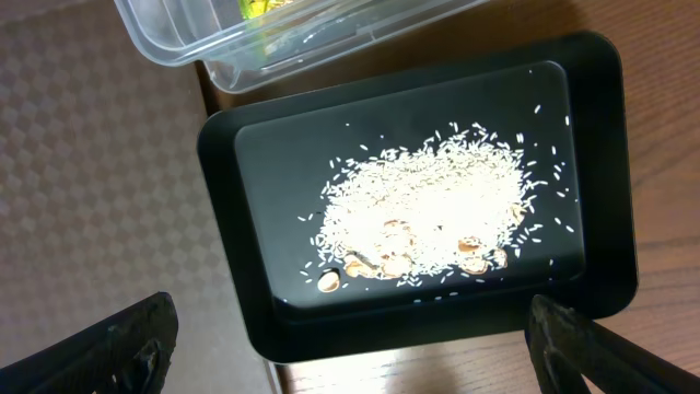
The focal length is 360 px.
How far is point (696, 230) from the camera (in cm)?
26.1
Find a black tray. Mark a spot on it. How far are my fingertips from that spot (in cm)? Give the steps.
Where the fingertips would meet: pixel (346, 325), depth ~ 9.5 cm
Black tray: pixel (270, 141), depth ~ 27.0 cm
Ahead = object depth - fingertip depth = 27.0 - 9.5 = 17.5 cm
Right of the fingertips ~ -5.8 cm
Down from the fingertips ~ -7.6 cm
Total distance = sqrt(ahead**2 + right**2 + down**2) = sqrt(17.5**2 + (-5.8)**2 + (-7.6)**2) = 19.9 cm
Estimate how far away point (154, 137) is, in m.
0.276
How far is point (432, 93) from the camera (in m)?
0.255
